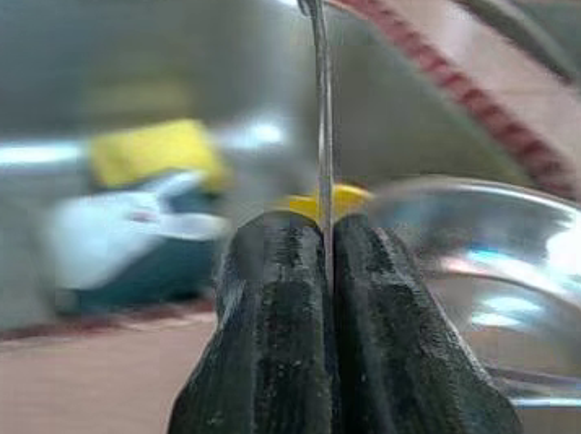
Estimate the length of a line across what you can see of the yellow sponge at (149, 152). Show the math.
Physical size ~ 9.8 cm
Edges: (90, 150), (218, 156)
Apparent size = sqrt((218 - 90)**2 + (156 - 150)**2) = 128 px
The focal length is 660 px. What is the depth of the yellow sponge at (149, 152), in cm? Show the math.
Depth = focal length * physical size / apparent size = 660 * 9.8 / 128 = 50.5 cm
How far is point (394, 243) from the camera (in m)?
0.091
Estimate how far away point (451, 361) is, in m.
0.065
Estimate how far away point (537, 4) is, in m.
0.592
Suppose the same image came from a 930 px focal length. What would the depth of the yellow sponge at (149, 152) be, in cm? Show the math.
Depth = focal length * physical size / apparent size = 930 * 9.8 / 128 = 71.2 cm
